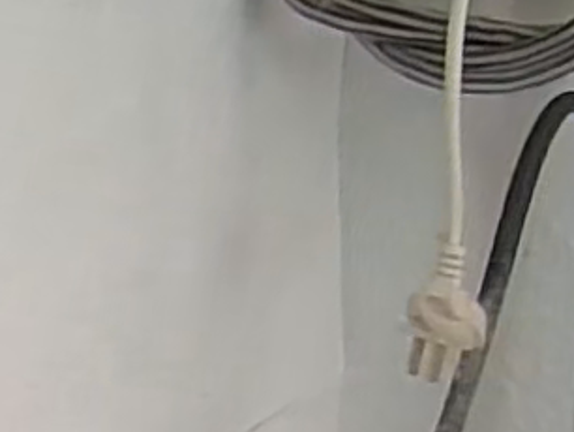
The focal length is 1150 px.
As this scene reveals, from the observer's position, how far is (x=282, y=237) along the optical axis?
718mm

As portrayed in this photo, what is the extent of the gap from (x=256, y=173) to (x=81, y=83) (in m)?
0.177

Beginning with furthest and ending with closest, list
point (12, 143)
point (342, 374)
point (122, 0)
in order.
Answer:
1. point (342, 374)
2. point (122, 0)
3. point (12, 143)

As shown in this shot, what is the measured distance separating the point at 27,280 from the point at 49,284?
0.055 ft

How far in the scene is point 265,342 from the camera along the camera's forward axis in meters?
0.723

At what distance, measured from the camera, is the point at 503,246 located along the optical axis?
1.774 ft

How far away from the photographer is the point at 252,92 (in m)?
0.668

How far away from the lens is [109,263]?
56.4cm

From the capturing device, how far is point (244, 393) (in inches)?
28.09

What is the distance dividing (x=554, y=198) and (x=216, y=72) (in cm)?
25.1

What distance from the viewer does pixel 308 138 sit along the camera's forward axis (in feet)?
2.410

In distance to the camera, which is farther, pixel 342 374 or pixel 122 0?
pixel 342 374

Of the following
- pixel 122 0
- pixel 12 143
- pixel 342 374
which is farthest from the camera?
pixel 342 374

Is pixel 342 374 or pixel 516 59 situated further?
pixel 342 374

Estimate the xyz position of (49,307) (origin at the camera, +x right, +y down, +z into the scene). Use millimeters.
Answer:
(-110, 42, 528)

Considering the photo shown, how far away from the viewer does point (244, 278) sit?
68.4cm

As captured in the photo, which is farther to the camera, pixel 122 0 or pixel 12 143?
pixel 122 0

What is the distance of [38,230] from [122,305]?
0.082 meters

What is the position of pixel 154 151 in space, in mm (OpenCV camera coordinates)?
(-68, -33, 587)

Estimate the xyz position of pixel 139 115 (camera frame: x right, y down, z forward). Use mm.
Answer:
(-74, -50, 571)

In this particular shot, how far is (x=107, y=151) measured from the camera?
0.552 meters

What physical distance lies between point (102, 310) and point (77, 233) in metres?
0.047

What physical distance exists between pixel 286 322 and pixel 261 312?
32mm
